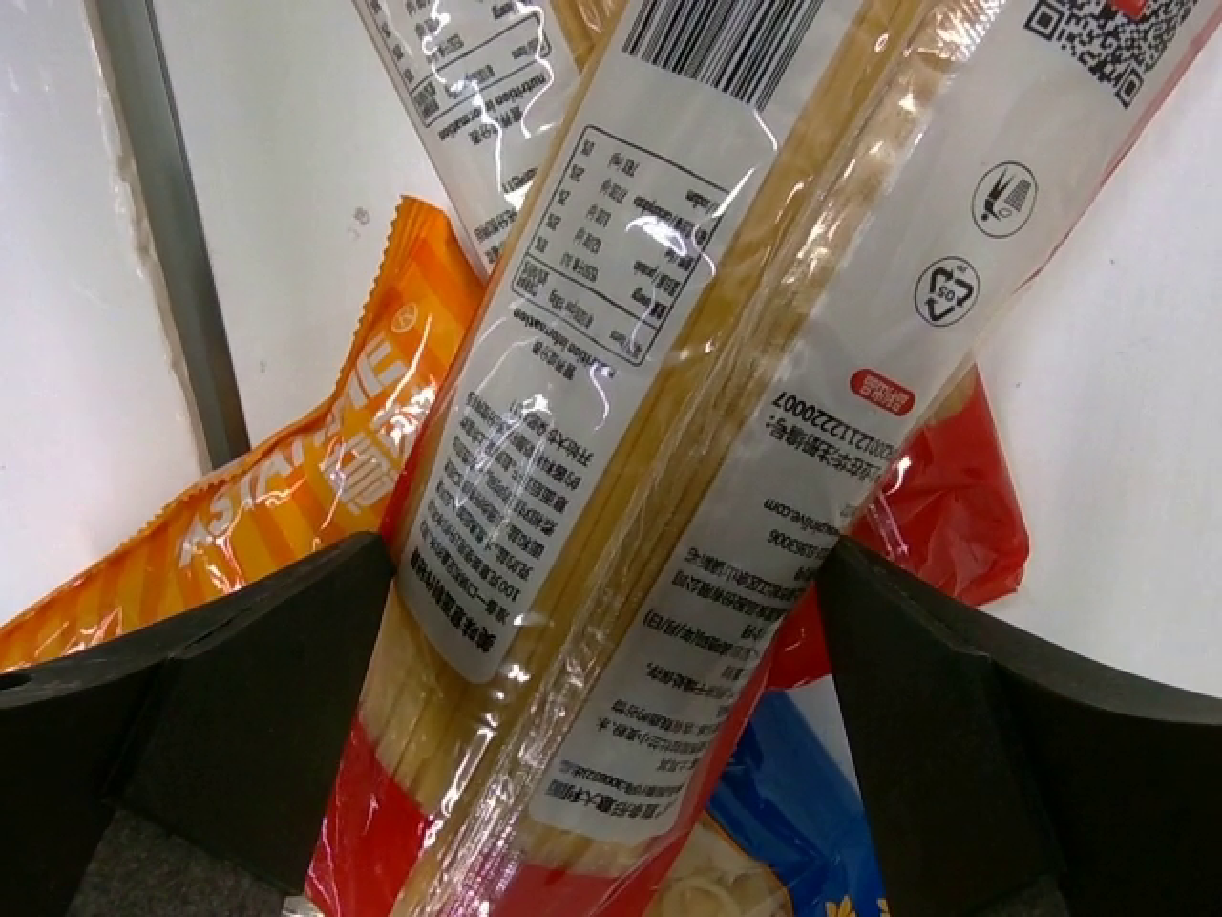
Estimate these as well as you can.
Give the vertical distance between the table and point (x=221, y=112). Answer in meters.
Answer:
0.000 metres
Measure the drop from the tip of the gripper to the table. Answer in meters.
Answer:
0.037 metres
